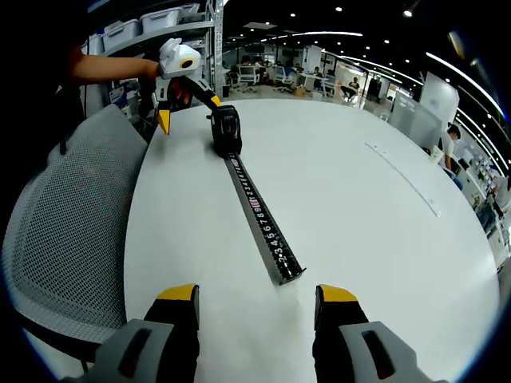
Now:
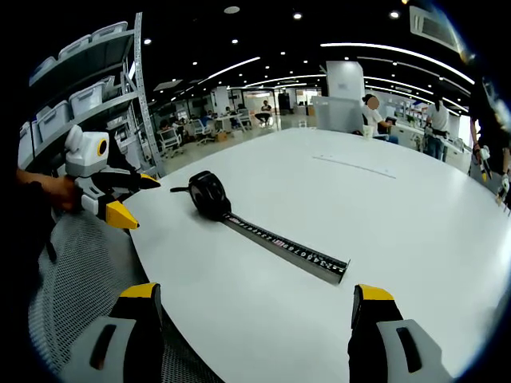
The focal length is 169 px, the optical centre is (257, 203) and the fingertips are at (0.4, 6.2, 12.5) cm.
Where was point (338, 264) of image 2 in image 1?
[292, 263]
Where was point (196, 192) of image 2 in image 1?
[213, 122]
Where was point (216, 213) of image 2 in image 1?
[223, 149]
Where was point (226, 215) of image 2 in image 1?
[232, 154]
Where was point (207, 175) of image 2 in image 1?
[230, 109]
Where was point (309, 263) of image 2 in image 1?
[264, 242]
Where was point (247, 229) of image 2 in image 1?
[238, 175]
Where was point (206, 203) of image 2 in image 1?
[216, 135]
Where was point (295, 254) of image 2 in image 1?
[259, 224]
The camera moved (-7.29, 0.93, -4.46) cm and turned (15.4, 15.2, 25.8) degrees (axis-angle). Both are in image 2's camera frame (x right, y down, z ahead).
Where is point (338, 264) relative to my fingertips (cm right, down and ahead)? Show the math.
Same point in image 1: (292, 263)
Lens distortion: too large to triangulate
Depth by eye: about 18.4 cm
Right of the camera: about 10.0 cm
Down from the camera: about 7.6 cm
Offset = (right, down, depth) - fingertips = (10.0, 7.6, 18.4) - (0.4, 6.2, 12.5) = (9.6, 1.4, 5.9) cm
Between the fingers? no
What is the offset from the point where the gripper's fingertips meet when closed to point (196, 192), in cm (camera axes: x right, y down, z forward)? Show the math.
Same point in image 1: (213, 122)
Lens distortion: too large to triangulate
Depth by eye: about 31.7 cm
Right of the camera: about -11.9 cm
Down from the camera: about -2.1 cm
Offset = (right, down, depth) - fingertips = (-11.9, -2.1, 31.7) - (0.4, 6.2, 12.5) = (-12.3, -8.3, 19.2) cm
Between the fingers? no
